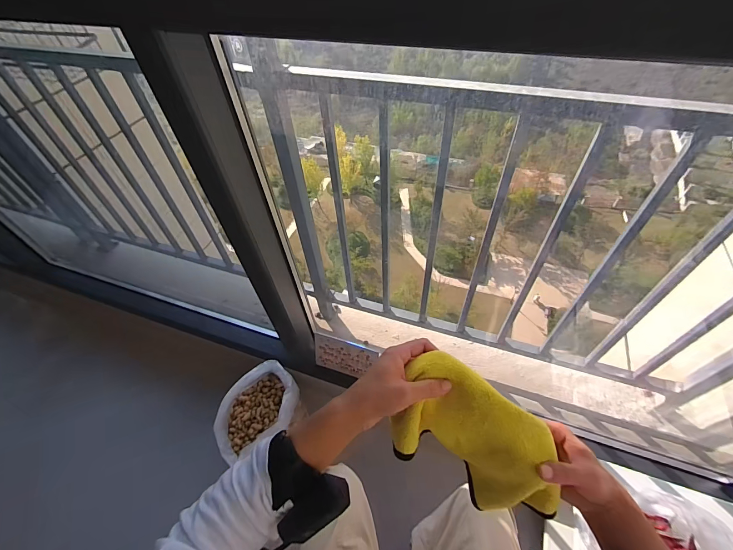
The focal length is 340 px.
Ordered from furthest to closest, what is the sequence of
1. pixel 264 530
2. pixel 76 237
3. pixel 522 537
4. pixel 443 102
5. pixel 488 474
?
pixel 76 237 > pixel 522 537 > pixel 443 102 > pixel 488 474 > pixel 264 530

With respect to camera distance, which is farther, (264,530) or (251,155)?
(251,155)

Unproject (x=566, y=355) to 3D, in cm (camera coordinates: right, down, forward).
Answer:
(59.8, 24.3, 102.2)

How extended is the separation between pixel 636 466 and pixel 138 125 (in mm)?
1599

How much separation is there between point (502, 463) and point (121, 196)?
4.706 feet

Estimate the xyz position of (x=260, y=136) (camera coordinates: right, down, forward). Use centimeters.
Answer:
(-24.4, -31.8, 78.7)

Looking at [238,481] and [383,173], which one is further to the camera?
[383,173]

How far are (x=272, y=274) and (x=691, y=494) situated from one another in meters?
1.041

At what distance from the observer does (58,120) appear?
1.058 meters

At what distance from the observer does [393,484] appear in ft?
3.688

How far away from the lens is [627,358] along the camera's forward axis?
142.3 cm

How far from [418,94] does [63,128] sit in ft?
3.968

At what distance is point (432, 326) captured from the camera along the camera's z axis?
1.101 metres

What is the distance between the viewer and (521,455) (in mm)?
332

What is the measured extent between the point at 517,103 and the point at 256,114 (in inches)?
21.94

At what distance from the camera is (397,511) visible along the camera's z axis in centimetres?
112.0

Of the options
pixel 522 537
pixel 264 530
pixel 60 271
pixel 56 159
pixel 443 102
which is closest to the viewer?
pixel 264 530

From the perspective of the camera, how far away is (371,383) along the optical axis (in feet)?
1.137

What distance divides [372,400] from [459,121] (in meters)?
0.361

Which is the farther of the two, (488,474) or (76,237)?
(76,237)

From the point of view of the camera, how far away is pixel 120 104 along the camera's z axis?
906 mm

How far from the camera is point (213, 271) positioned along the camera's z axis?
135.4 cm

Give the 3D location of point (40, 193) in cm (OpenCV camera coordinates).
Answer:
(-138.6, -34.5, 145.0)
